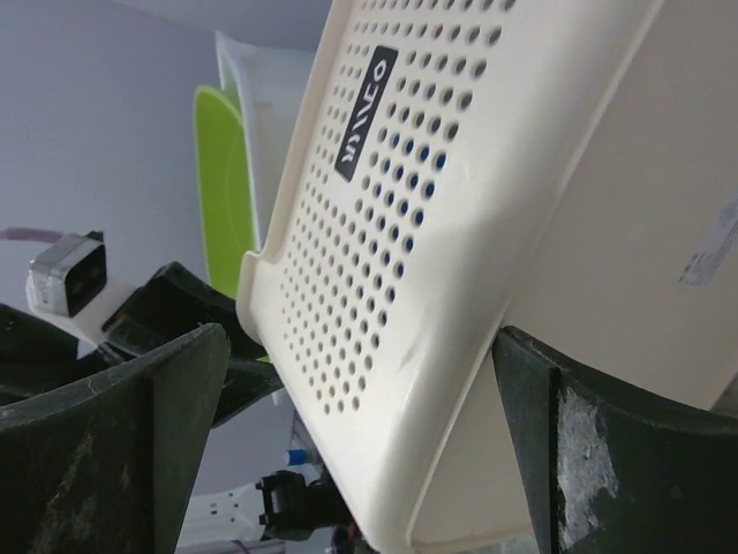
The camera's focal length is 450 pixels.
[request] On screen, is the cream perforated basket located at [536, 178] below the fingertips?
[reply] no
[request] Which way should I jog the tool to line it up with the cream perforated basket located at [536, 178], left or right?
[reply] right
